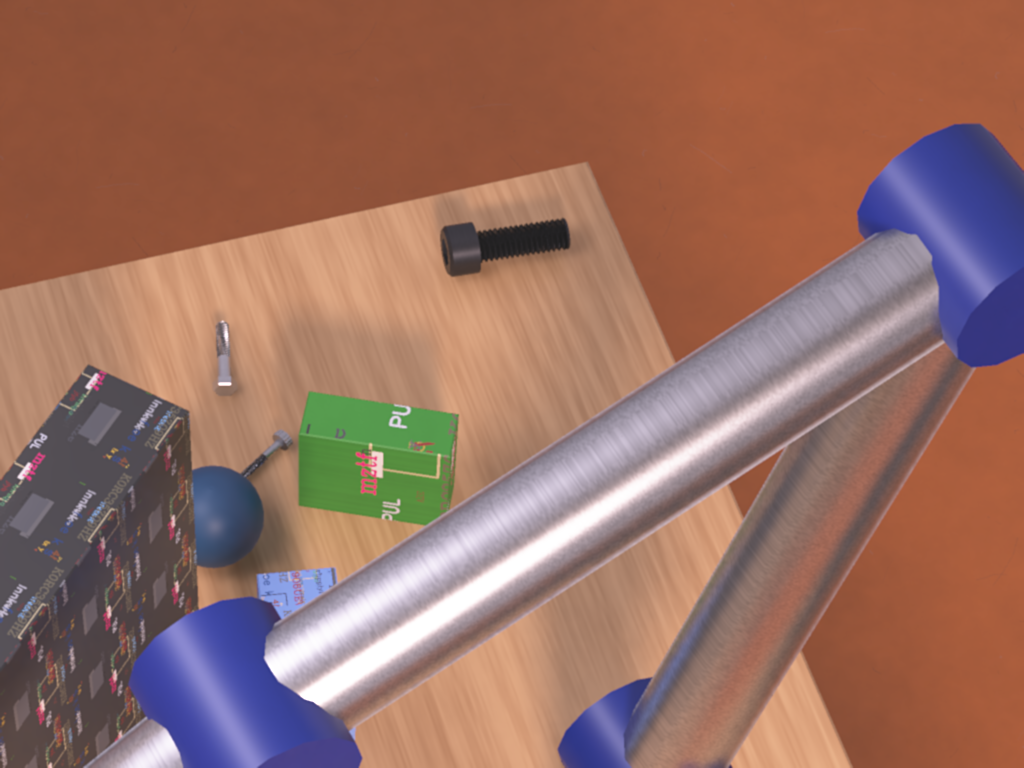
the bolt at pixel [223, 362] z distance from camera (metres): 1.88
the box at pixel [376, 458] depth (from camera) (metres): 1.78
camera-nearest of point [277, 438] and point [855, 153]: point [277, 438]
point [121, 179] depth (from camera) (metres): 3.15
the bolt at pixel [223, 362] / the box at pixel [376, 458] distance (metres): 0.14
